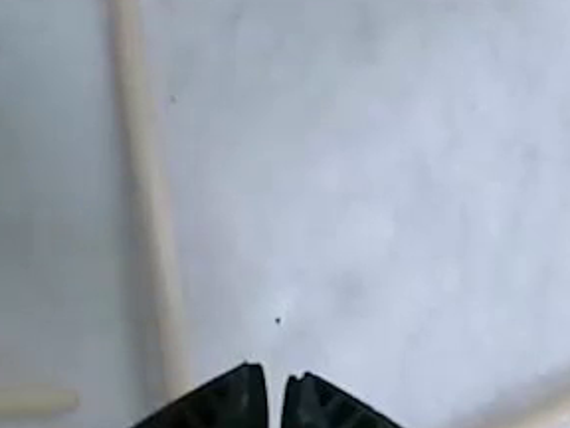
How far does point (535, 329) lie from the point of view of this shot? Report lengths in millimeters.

Approximately 153 millimeters

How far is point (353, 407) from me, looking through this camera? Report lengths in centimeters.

Approximately 12.1 centimeters

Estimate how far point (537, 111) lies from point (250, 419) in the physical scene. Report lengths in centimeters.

Approximately 7.5 centimeters

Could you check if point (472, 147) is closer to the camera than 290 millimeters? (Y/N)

Y

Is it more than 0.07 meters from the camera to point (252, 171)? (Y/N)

Y

